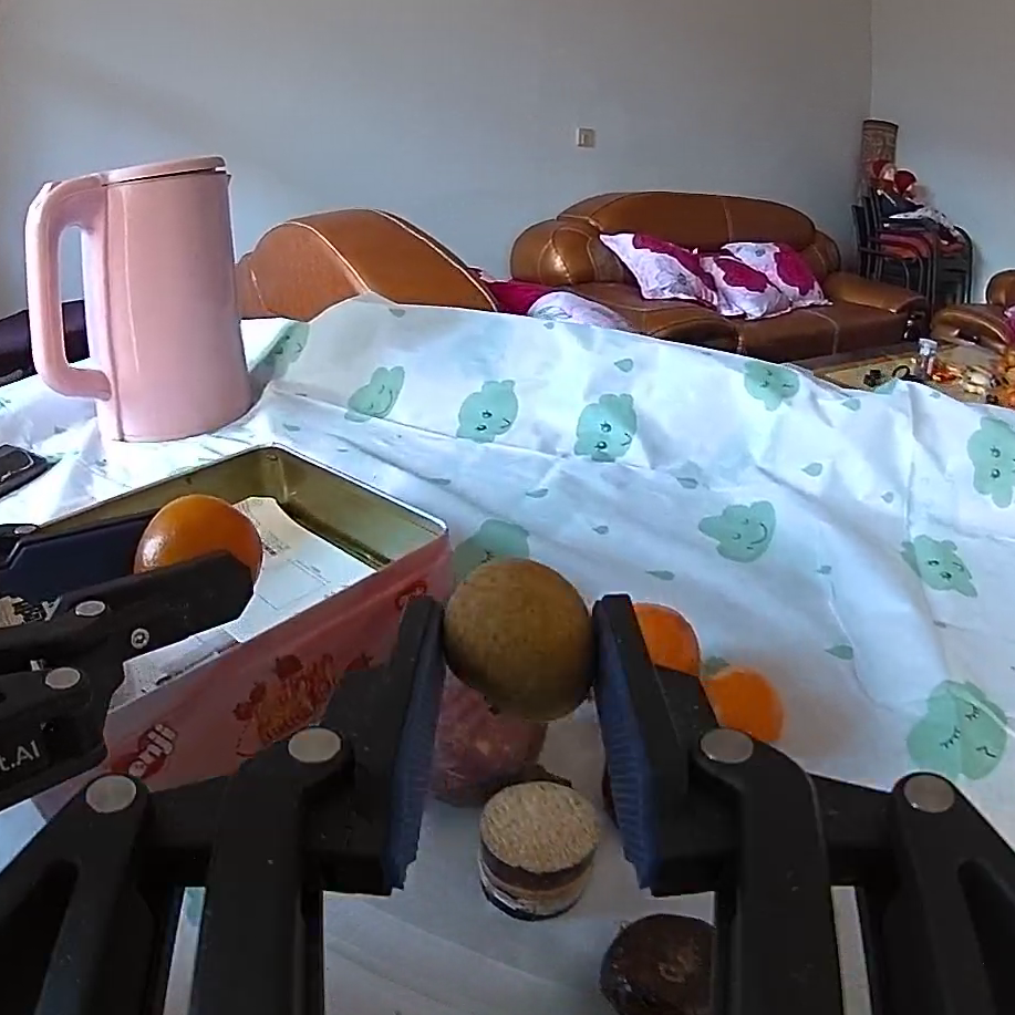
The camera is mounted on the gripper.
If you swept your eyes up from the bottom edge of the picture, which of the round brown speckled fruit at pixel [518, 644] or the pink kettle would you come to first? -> The round brown speckled fruit.
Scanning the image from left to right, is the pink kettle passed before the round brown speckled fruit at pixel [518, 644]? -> Yes.
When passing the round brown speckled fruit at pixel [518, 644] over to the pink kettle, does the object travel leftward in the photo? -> Yes.
